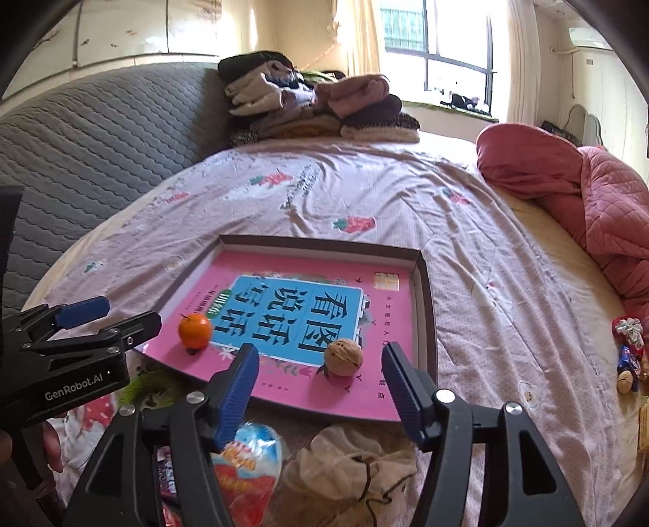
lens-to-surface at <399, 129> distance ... 97 cm
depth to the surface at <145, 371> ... 21 cm
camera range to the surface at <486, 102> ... 202 cm
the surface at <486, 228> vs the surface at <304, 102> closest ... The surface at <486, 228>
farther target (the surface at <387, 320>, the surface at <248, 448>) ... The surface at <387, 320>
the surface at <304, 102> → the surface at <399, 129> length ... 52 cm
